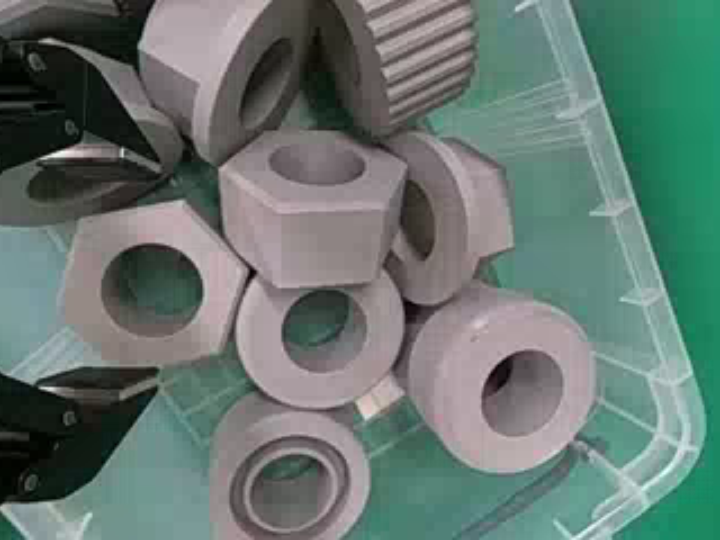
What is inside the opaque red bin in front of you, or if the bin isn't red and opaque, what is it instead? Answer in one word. Transparent
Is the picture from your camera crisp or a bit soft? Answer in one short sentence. The picture is a bit soft and blurry.
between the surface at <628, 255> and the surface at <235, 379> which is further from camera the surface at <235, 379>
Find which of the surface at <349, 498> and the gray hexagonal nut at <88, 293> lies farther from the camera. the surface at <349, 498>
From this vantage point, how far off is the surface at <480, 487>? 29.6cm
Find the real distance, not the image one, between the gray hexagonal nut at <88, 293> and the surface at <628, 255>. 26.1cm
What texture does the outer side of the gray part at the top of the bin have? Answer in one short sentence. It has a row of raised parallel ridges.
